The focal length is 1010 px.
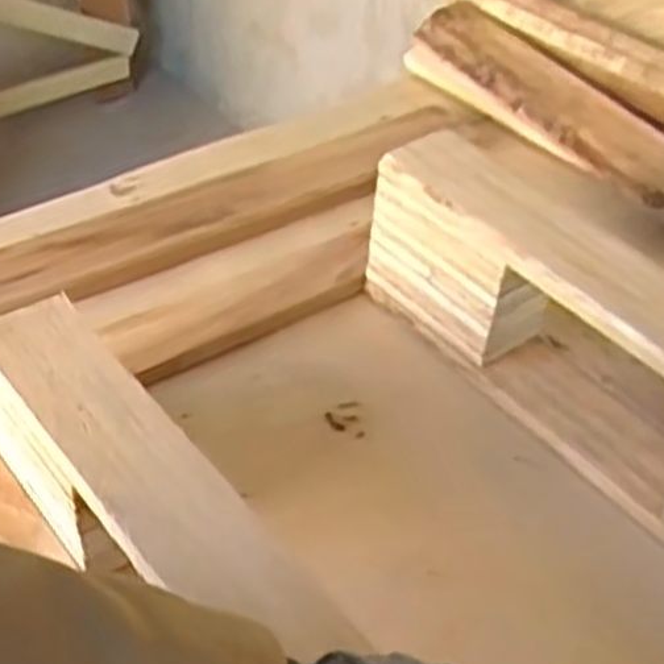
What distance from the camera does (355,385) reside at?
0.68 meters

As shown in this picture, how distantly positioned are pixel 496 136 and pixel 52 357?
1.756 ft

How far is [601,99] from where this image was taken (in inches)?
35.69

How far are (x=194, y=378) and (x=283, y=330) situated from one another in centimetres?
7.8

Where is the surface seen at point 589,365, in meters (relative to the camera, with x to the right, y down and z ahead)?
(0.172, 0.023, 0.686)

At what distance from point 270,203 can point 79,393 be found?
335 mm

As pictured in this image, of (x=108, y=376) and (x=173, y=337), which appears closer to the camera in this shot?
(x=108, y=376)

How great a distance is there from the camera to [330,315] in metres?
0.72

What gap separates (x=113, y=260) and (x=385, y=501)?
0.27 metres

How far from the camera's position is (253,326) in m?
0.70

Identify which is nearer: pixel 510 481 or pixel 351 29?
pixel 510 481

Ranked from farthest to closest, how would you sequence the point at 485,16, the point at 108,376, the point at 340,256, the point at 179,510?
the point at 485,16 → the point at 340,256 → the point at 108,376 → the point at 179,510

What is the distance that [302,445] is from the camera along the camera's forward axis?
0.63 meters

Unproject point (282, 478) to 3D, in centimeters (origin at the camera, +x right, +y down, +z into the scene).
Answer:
(-3.0, 9.0, 61.1)

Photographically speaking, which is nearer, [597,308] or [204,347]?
[597,308]

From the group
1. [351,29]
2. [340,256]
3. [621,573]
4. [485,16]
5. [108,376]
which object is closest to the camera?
[108,376]

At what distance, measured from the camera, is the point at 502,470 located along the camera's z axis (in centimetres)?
63.8

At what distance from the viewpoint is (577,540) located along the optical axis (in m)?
0.60

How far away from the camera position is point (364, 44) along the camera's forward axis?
65.69 inches

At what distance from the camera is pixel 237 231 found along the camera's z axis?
0.78 metres

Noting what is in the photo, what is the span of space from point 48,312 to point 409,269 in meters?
0.26

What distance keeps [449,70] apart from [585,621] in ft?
1.90

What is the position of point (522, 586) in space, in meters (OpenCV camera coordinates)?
(0.108, 0.145, 0.572)
